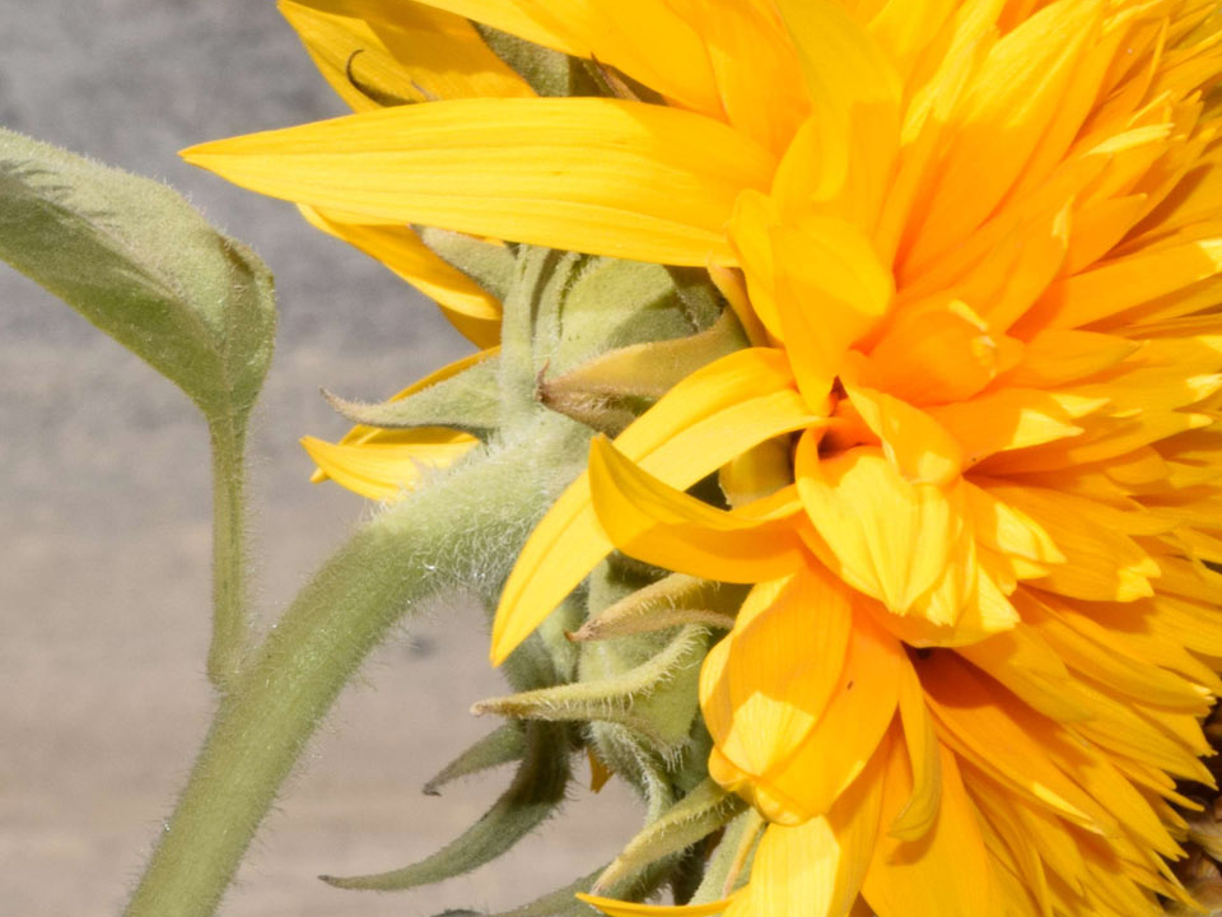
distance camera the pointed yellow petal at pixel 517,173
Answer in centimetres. approximately 25.5 centimetres
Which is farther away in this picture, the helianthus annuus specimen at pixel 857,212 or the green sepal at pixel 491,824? the green sepal
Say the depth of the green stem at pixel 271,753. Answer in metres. approximately 0.289 metres
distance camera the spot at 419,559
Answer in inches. approximately 11.2 inches
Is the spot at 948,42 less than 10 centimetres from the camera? nope
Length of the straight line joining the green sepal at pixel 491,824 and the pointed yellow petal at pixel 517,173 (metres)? approximately 0.094 metres
